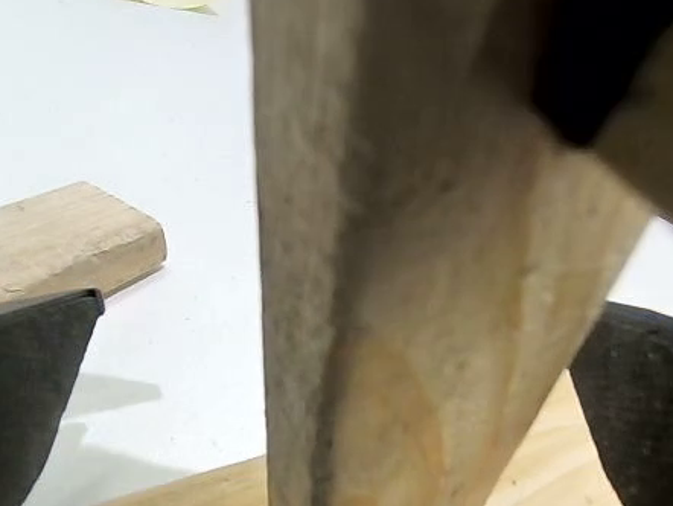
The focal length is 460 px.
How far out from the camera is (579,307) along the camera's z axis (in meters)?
0.066

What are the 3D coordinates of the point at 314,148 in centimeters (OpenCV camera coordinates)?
(-0.2, -0.9, 4.2)

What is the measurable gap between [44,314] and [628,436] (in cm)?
9.8

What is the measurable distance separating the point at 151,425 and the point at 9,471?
64 mm

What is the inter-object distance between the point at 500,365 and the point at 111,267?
0.428 ft

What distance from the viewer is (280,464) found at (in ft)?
0.217

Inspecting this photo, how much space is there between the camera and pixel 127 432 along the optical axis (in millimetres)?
126

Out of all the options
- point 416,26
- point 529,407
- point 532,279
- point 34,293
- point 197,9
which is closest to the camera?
point 416,26

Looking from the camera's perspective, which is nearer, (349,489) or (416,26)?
(416,26)

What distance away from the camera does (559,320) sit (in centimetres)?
6.6

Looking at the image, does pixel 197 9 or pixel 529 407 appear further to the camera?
pixel 197 9

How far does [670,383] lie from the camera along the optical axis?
6.4 cm

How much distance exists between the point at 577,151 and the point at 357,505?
54mm

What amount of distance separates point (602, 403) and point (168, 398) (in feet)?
0.372

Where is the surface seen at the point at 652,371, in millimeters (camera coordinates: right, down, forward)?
(46, 17, 67)

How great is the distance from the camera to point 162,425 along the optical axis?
13.0 cm

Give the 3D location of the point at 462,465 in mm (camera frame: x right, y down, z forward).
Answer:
(22, 37, 79)

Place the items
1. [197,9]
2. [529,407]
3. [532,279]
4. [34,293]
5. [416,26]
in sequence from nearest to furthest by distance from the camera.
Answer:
1. [416,26]
2. [532,279]
3. [529,407]
4. [34,293]
5. [197,9]

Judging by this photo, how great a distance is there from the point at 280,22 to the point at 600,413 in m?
0.079

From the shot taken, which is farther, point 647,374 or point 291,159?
point 647,374

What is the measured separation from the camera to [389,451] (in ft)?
0.212

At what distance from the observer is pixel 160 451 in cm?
12.4

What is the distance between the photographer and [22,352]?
7.2 cm
